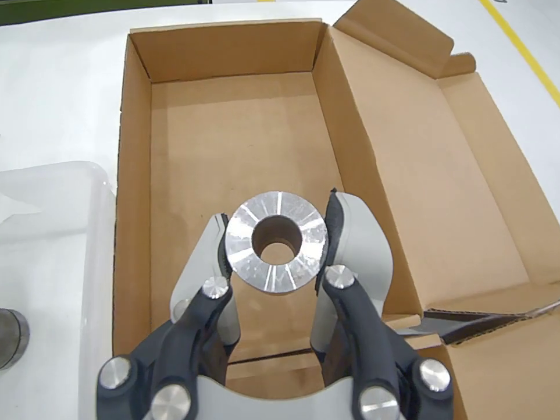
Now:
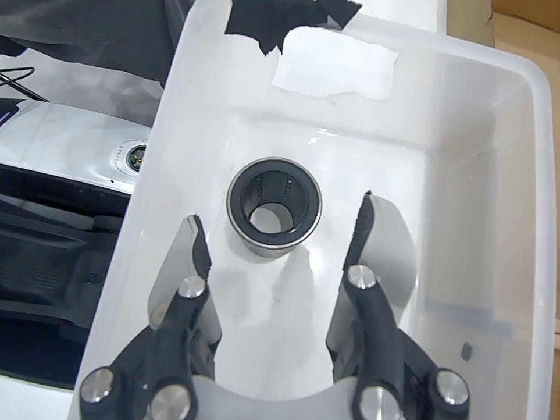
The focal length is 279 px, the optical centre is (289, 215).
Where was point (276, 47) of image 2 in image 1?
out of view
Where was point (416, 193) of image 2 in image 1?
hidden
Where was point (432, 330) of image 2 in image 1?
hidden
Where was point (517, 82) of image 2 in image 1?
[87, 176]
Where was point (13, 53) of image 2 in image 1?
out of view
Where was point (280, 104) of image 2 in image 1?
out of view
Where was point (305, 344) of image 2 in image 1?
out of view
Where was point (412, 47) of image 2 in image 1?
out of view
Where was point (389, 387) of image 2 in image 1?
on the gripper
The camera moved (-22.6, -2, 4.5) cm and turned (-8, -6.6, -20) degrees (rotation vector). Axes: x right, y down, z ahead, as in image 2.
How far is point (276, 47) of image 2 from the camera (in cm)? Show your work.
Same point in image 1: out of view, so can't triangulate
Depth ≈ 16.4 cm
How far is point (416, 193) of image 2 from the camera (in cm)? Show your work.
Same point in image 1: hidden, so can't triangulate
Depth ≈ 23.0 cm
